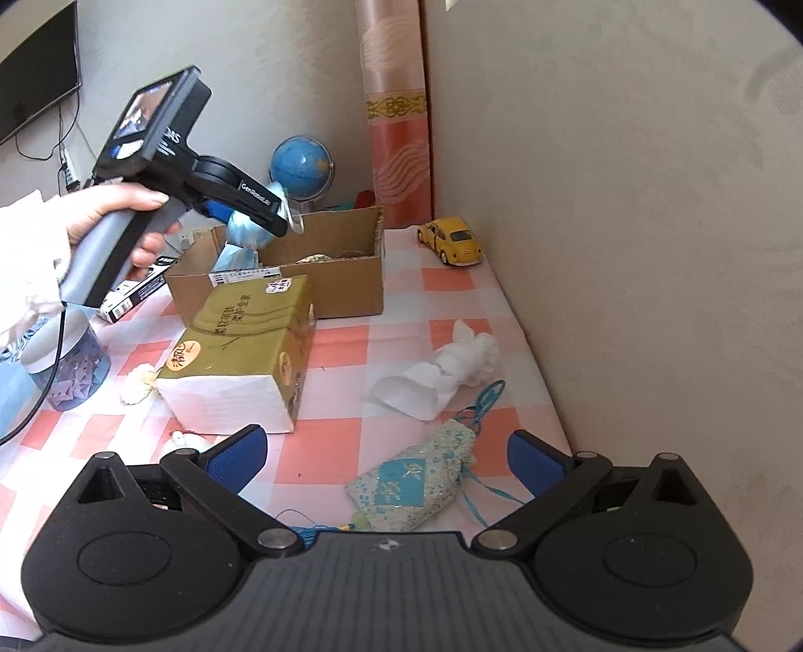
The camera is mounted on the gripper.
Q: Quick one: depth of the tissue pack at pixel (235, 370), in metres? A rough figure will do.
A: Maybe 0.23 m.
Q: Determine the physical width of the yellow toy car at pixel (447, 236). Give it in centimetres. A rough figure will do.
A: About 5 cm.
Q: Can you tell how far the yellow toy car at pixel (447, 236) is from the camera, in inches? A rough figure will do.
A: I'd estimate 17 in.
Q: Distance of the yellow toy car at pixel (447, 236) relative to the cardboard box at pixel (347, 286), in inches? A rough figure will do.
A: 6 in
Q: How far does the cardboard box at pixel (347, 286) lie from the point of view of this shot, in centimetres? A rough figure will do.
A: 34 cm.
